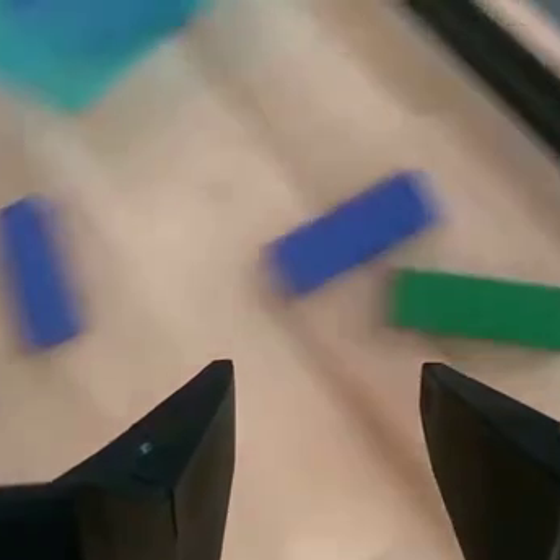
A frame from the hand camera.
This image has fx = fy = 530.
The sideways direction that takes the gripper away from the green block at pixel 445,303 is left.
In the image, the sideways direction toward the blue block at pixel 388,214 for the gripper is right.
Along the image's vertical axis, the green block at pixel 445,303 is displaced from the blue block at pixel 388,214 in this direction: down.
